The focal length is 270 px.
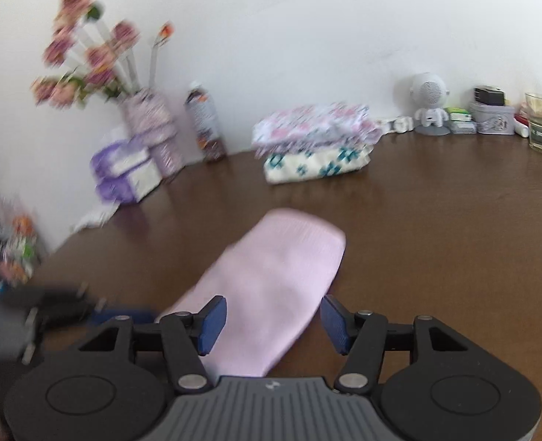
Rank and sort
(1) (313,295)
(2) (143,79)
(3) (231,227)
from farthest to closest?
(2) (143,79), (3) (231,227), (1) (313,295)

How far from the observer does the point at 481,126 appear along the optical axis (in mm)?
432

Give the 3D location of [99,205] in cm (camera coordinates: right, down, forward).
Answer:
(-43.2, -4.2, 59.9)

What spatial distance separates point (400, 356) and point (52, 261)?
62.1 cm

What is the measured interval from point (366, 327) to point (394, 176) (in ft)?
1.08

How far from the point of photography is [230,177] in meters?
0.53

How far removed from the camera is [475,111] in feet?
1.43

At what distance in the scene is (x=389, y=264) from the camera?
0.22 meters

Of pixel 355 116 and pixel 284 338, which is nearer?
pixel 284 338

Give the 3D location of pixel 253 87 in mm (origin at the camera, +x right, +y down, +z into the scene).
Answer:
(-43, -321, 607)

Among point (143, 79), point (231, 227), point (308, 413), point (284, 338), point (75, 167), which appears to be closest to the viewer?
point (308, 413)

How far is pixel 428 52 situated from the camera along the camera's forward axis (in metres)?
0.45

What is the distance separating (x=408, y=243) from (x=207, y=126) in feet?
1.79

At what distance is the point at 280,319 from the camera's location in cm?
17.8

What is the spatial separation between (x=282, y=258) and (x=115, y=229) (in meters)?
0.40

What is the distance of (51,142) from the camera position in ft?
2.91

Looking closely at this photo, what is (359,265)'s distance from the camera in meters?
0.23

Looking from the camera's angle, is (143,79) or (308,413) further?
(143,79)

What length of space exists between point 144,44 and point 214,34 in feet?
0.72

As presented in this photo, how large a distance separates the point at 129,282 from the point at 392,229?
12.11 inches

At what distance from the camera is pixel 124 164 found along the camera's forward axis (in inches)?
21.23

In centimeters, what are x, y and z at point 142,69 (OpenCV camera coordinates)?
(-36.2, -42.9, 63.3)
